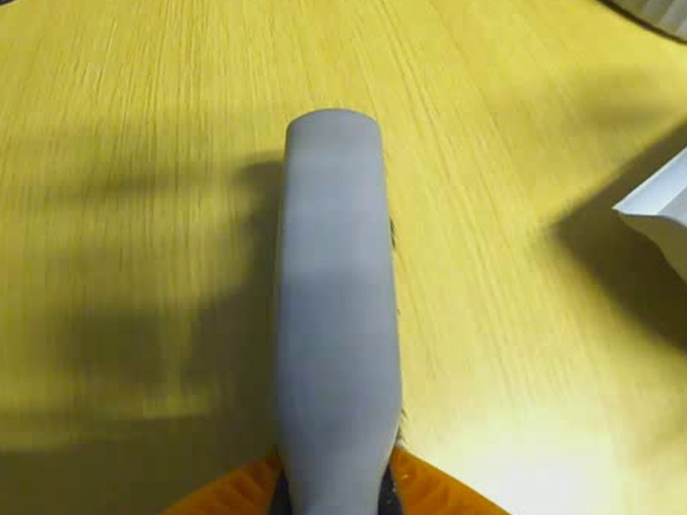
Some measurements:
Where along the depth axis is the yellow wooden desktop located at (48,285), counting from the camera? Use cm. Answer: Its depth is about 19.5 cm.
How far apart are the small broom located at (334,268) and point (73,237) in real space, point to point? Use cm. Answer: roughly 14.3 cm
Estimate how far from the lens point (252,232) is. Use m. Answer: It's roughly 0.211 m from the lens.
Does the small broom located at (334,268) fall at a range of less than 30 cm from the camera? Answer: yes
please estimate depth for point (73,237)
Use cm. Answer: 20.5 cm from the camera.
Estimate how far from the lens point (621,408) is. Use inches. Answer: I'd estimate 7.4 in.
